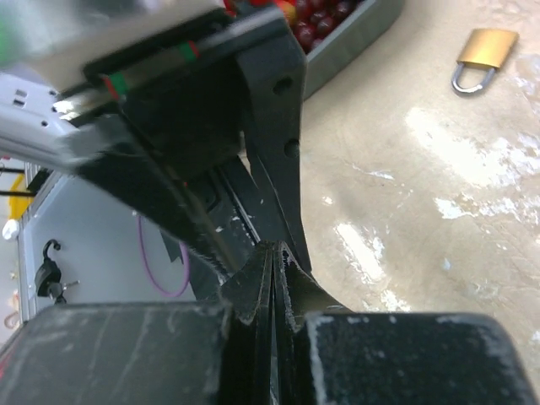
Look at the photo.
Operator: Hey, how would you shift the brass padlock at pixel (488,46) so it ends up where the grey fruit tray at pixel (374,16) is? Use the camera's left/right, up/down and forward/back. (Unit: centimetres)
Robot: 8.7cm to the left / 4.8cm up / 3.8cm forward
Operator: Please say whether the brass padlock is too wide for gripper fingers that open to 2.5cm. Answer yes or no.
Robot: yes
